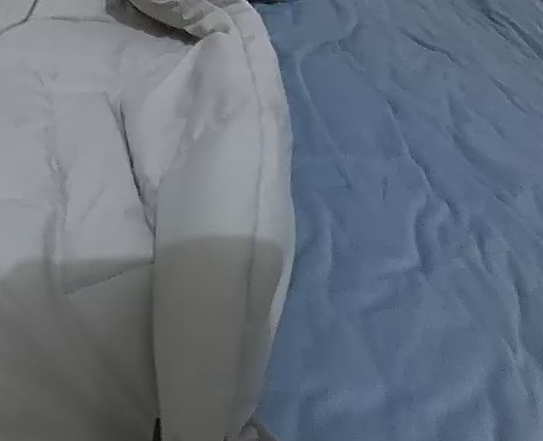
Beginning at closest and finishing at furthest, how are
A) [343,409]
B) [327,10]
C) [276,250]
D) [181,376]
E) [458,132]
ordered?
1. [181,376]
2. [276,250]
3. [343,409]
4. [458,132]
5. [327,10]

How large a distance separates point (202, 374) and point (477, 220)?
0.816 ft

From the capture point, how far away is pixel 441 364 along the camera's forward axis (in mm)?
204

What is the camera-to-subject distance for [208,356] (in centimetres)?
10.8

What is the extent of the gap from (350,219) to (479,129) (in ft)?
0.695

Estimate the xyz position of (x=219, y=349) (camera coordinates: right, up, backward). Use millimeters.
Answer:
(-12, -32, -110)

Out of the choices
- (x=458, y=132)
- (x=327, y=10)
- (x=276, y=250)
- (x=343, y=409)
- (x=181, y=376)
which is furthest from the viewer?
(x=327, y=10)

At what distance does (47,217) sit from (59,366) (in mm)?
57

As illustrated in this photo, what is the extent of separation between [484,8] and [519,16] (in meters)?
0.073

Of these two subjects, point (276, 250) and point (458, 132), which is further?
point (458, 132)

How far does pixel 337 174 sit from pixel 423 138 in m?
0.105

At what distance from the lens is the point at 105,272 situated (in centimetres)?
13.5

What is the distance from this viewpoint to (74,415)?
10.3 centimetres

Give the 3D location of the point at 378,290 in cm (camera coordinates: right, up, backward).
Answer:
(5.5, -3.4, -23.2)

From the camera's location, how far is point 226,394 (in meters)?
0.100

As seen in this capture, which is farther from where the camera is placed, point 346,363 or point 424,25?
point 424,25

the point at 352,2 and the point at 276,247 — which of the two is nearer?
the point at 276,247

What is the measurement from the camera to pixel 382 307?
8.84 inches

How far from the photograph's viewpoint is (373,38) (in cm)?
50.3

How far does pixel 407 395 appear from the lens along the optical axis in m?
0.189

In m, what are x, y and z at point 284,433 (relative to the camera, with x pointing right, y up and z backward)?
(0.007, -0.081, -0.166)

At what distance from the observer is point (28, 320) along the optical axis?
4.57 inches

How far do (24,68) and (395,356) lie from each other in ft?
0.864
